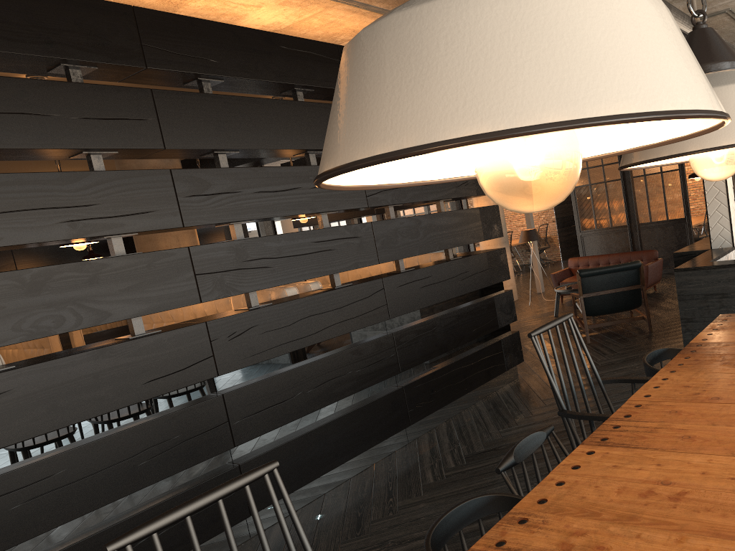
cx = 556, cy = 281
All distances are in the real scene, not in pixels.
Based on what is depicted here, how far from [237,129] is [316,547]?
2245mm

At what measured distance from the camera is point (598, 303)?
6445 mm

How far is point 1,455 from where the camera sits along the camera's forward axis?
2362 millimetres

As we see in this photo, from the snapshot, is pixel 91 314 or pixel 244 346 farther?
pixel 244 346

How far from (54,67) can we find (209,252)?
3.31 ft

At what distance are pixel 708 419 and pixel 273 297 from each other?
9.95ft

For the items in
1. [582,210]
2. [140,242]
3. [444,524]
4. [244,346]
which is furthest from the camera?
[582,210]

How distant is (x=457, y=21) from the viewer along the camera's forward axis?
39 cm

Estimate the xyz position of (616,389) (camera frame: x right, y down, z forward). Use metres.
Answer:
(0.48, 0.85, 4.72)

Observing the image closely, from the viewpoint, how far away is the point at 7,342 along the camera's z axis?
2358 millimetres

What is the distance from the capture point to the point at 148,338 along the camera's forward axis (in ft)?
9.17

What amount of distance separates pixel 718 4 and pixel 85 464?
572 centimetres

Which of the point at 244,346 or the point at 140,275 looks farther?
the point at 244,346

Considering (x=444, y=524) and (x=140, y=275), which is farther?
(x=140, y=275)

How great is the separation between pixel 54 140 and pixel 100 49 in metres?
0.49

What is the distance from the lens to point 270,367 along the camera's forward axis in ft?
11.1

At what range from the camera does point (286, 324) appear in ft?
11.2

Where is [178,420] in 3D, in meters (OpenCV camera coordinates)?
(-1.83, 0.67, 2.88)

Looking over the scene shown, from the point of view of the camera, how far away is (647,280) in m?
8.40

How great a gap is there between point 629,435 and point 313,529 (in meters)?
2.23

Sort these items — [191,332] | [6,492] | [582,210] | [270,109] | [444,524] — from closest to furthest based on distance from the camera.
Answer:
[444,524], [6,492], [191,332], [270,109], [582,210]

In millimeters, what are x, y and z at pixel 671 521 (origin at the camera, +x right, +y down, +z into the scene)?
(253, 527, 1312)

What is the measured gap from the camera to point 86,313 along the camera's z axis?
2591 millimetres
